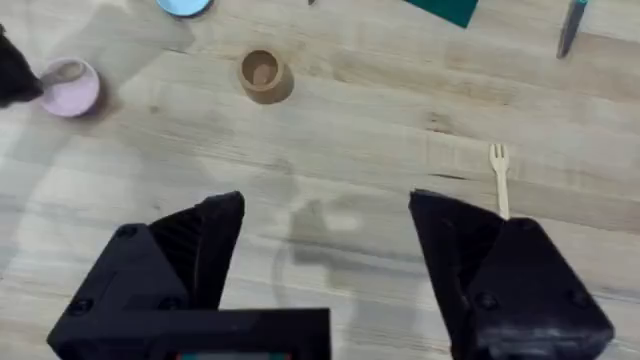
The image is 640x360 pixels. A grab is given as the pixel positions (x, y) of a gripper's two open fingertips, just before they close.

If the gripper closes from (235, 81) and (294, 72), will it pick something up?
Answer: Yes

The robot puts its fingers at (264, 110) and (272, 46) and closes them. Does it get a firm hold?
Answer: Yes

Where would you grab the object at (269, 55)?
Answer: [[234, 87], [295, 69]]

